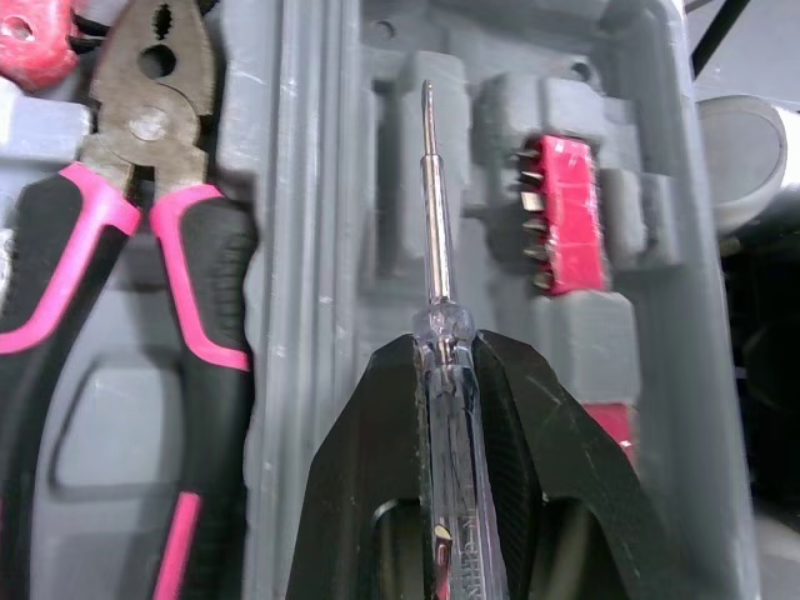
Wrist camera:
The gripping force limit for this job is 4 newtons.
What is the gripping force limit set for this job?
4 newtons
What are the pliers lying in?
The grey plastic tool case
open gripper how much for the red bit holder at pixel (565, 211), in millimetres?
20
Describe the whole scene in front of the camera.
A black gripper holds a screwdriver with a clear handle and a thin metal shaft above a grey moulded plastic tool case. Pliers with black and pink handles lie in the left part of the case, and a pinkish-red holder with a row of metal bits sits on the right. Part of a red object shows in the top left corner.
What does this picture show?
It shows a gripper holding a clear-handled screwdriver over a grey tool case that contains pliers and screwdriver bits.
